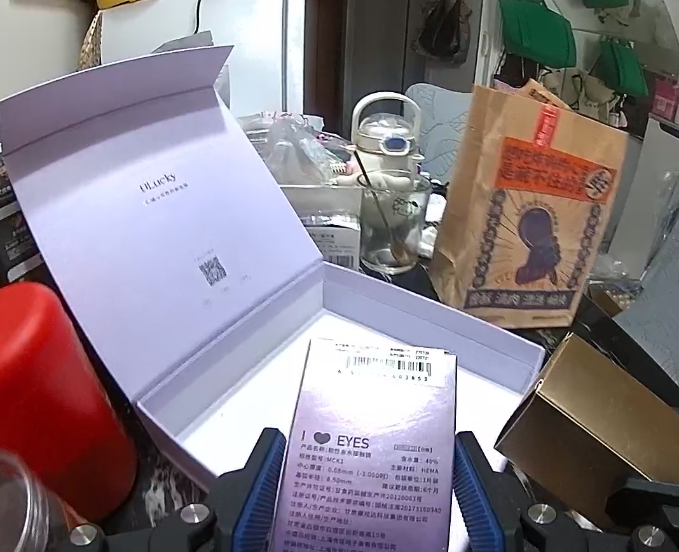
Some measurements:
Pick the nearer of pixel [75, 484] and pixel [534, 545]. pixel [534, 545]
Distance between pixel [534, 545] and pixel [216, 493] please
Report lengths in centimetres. 7.5
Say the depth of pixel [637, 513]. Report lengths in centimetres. 8.0
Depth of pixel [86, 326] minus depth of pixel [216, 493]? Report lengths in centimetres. 14.2
